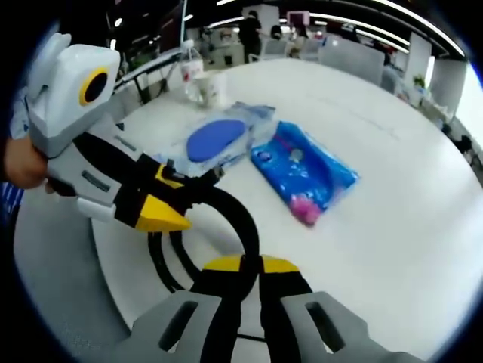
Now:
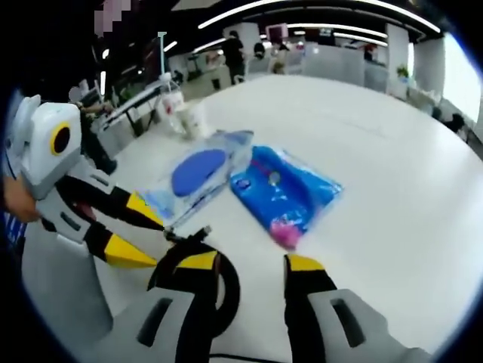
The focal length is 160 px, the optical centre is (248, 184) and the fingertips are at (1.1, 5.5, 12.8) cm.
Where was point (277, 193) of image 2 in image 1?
[298, 169]
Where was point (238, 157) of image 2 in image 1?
[258, 130]
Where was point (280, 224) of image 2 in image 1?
[300, 200]
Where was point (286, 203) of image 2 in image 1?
[306, 180]
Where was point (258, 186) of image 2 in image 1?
[279, 160]
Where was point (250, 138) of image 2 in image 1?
[271, 113]
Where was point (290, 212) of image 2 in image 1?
[310, 189]
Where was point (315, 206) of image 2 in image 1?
[335, 187]
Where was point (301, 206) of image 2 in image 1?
[321, 185]
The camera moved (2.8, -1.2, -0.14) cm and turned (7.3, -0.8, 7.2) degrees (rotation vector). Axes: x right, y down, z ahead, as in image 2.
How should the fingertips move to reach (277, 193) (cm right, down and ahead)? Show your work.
In image 1: (298, 169)
Lens distortion: too large to triangulate
Depth ≈ 19.1 cm
Right of the camera = (x - centre x) · depth / focal length = (277 - 248) · 19.1 / 160 = 3.5 cm
Down from the camera = (y - centre y) · depth / focal length = (193 - 184) · 19.1 / 160 = 1.1 cm
From the fingertips = (right, down, depth) - fingertips = (3.5, 1.1, 19.1) - (1.1, 5.5, 12.8) = (2.4, -4.4, 6.3) cm
Between the fingers? no
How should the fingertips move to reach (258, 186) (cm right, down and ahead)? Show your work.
In image 1: (279, 160)
Lens distortion: small
Without the rotation = (279, 160) rotated by (-7.3, 0.8, -7.2) degrees = (279, 177)
Disparity in x = 279 - 258 = 21 px
Pixels from centre = 279 - 248 = 31 px
Depth = (focal length · move right - pixels from centre · move ahead) / disparity = (160 · 2.8 - 31 · (-0.14)) / 21 = (448 - (-4.34)) / 21 = 452.34 / 21 = 21.5 cm
Right of the camera = (x - centre x) · depth / focal length = (258 - 248) · 21.5 / 160 = 1.3 cm
Down from the camera = (y - centre y) · depth / focal length = (186 - 184) · 21.5 / 160 = 0.3 cm
From the fingertips = (right, down, depth) - fingertips = (1.3, 0.3, 21.5) - (1.1, 5.5, 12.8) = (0.2, -5.2, 8.7) cm
Between the fingers? no
